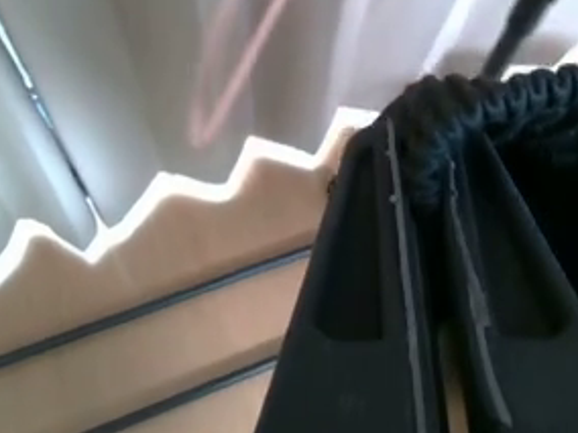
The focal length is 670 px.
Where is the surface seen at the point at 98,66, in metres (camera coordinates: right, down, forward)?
(-0.247, -0.200, 0.897)

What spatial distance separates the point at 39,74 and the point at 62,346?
0.528 meters

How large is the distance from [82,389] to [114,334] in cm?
9.9

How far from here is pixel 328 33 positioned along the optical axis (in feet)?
3.232

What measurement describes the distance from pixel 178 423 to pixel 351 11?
0.717 metres

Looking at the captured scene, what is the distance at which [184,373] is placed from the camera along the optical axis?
3.832 ft

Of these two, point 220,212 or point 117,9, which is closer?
point 117,9

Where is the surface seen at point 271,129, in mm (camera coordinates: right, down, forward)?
(-30, -168, 1270)

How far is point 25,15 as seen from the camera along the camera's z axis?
739 mm

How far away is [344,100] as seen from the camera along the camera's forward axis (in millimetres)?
1285

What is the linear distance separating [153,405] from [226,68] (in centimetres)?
56.1

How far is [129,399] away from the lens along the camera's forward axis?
1.147m

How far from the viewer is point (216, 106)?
107.0 centimetres

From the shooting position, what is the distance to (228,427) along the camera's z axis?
1137mm

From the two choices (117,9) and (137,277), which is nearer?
(117,9)

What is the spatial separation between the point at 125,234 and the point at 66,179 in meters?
0.251

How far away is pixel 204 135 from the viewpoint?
111.7cm

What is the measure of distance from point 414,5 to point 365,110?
1.078 ft

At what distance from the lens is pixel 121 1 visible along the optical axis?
0.820 meters

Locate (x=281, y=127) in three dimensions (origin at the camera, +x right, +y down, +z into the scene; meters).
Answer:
(-0.010, -0.170, 1.256)

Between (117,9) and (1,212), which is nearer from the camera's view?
(117,9)
